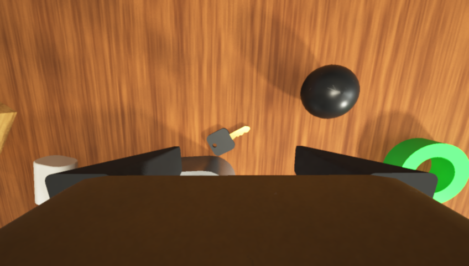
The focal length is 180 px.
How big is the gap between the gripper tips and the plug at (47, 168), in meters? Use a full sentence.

The gap from the gripper tips to the plug at (47, 168) is around 0.170 m.

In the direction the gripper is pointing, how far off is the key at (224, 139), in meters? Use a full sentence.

The gripper's remaining advance to be level with the key at (224, 139) is 0.045 m.

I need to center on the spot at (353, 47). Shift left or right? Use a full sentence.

For alignment with the spot at (353, 47), the direction of travel is right.

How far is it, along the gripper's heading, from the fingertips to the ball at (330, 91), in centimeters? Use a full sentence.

The approach depth from the fingertips to the ball at (330, 91) is about 0.8 cm.

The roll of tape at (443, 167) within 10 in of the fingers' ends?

Yes.

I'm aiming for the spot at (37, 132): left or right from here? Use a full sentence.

To line up with the spot at (37, 132), the gripper must shift left.

